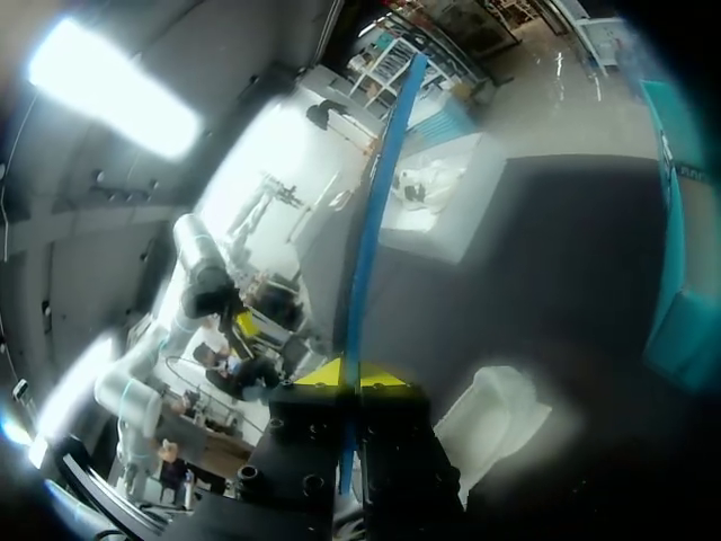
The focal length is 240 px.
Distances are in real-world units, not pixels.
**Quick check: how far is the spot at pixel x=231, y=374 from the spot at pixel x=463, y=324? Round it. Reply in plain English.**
Going straight from the spot at pixel x=231, y=374 to the spot at pixel x=463, y=324 covers 220 cm.

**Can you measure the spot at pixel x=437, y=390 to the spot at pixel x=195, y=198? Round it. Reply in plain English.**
Between the spot at pixel x=437, y=390 and the spot at pixel x=195, y=198, the distance is 481 cm.

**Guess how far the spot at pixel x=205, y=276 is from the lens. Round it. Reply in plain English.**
The spot at pixel x=205, y=276 has a depth from the camera of 40 cm.

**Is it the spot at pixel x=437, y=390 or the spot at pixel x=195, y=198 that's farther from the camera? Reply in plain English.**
Comparing how far the spot at pixel x=437, y=390 and the spot at pixel x=195, y=198 are from the camera, the farther is the spot at pixel x=195, y=198.

